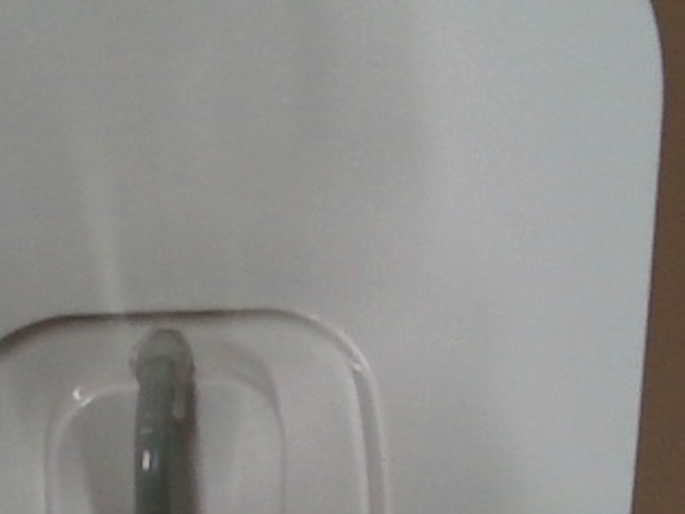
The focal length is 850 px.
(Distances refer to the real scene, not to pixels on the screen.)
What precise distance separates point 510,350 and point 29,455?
0.348 feet

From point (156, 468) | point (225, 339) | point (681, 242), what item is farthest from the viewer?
point (681, 242)

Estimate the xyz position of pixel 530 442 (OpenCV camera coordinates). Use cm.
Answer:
(4.2, 4.2, 19.7)

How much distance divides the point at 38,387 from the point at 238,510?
0.049 metres

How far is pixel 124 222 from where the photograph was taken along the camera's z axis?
162 mm

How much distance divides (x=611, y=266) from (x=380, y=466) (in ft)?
0.222

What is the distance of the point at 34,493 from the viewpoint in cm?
15.9

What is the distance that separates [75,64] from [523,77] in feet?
0.302

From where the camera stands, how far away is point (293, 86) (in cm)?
17.2

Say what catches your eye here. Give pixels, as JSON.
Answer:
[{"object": "clear handle", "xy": [156, 462]}]

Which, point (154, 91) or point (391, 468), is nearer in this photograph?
point (154, 91)

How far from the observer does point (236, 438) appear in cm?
17.3

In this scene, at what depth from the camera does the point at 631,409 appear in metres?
0.204

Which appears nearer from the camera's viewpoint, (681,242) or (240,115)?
(240,115)

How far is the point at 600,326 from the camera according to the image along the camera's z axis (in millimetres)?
200

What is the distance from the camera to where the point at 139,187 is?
0.162 meters

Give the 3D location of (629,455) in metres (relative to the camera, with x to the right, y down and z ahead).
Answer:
(0.065, 0.046, 0.204)

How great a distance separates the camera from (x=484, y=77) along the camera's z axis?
186 millimetres
